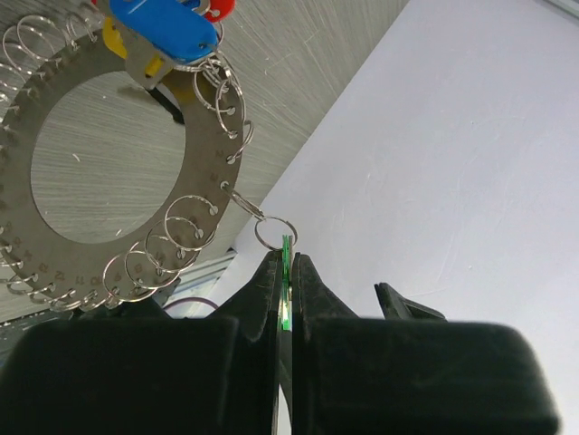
The camera depth at point (425,53) is 65.0 centimetres.
Of point (136,343) and point (320,287), nearest the camera position is point (136,343).
Along the camera's viewing axis, point (422,168) is 66.2 centimetres out.
Between point (411,149) and point (479,410), the more distant from the lens is point (411,149).
